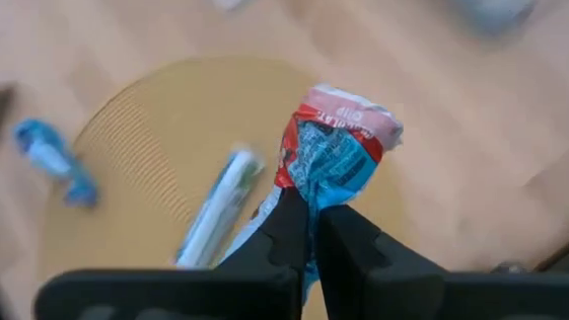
the point at (x=80, y=61) to the crinkled red-and-blue foil granola bar at (x=335, y=146) dist ... 41.3 cm
Euclidean distance the point at (x=88, y=60) to the point at (x=119, y=38) ... 4.6 cm
distance camera to the crinkled red-and-blue foil granola bar at (x=335, y=146) ... 9.7 cm
far object the point at (x=299, y=209) vs the point at (x=458, y=80) ... The point at (x=458, y=80)
closer: the point at (x=119, y=38) or the point at (x=120, y=285) ... The point at (x=120, y=285)
the point at (x=88, y=60) z distance from camera ... 38.7 cm
